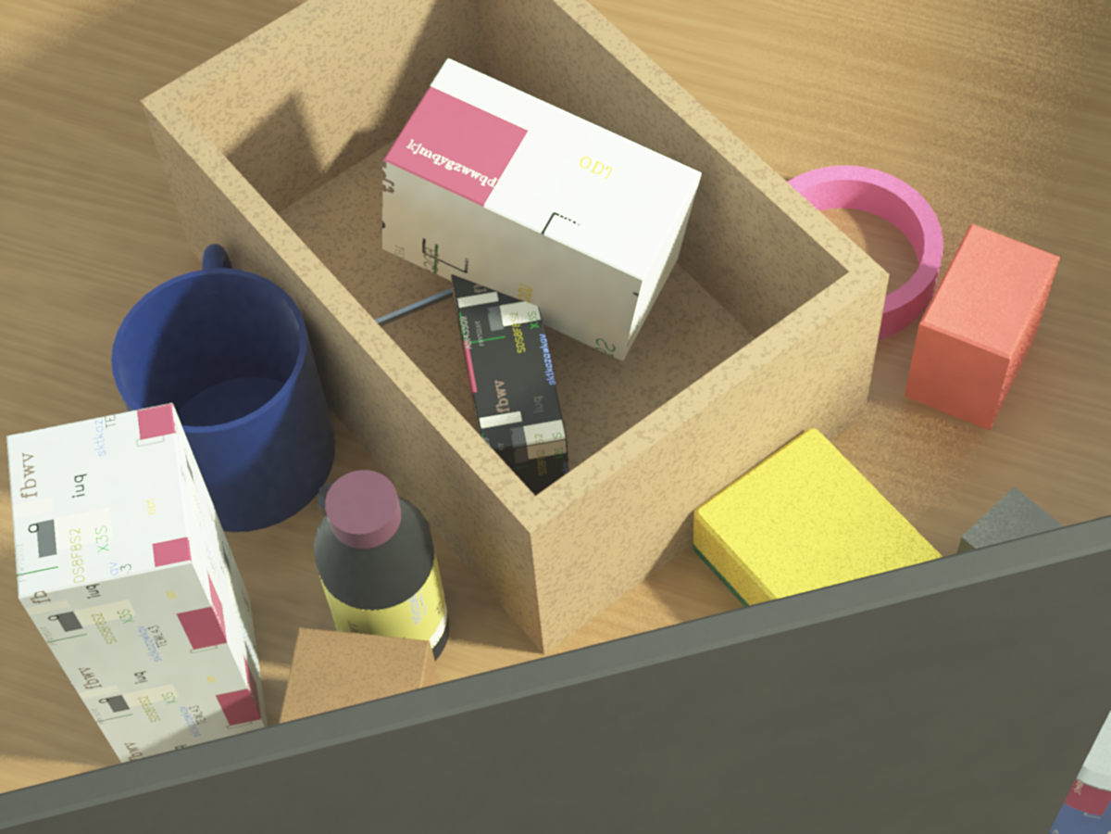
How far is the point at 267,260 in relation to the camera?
0.912m

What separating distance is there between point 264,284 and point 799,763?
473mm

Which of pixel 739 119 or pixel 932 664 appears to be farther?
pixel 739 119

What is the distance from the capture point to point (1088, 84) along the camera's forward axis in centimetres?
107.1

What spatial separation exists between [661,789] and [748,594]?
0.410 meters

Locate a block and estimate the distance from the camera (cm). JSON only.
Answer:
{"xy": [979, 326], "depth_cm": 91.4}

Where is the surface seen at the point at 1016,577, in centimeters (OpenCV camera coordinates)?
(10.3, 3.6, 44.1)

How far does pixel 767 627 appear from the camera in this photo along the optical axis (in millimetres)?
433

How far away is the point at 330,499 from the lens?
816 mm

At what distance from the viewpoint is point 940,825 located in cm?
58.3

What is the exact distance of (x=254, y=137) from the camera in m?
0.990

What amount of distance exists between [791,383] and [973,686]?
396 mm

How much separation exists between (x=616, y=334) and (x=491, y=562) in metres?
0.126

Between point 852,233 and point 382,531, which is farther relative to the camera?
point 852,233

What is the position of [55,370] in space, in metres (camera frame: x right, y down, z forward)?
(-0.254, -0.024, 1.004)

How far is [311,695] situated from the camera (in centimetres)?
83.8

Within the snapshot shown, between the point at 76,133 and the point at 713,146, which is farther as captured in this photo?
the point at 76,133

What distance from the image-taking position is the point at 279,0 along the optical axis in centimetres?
112.8
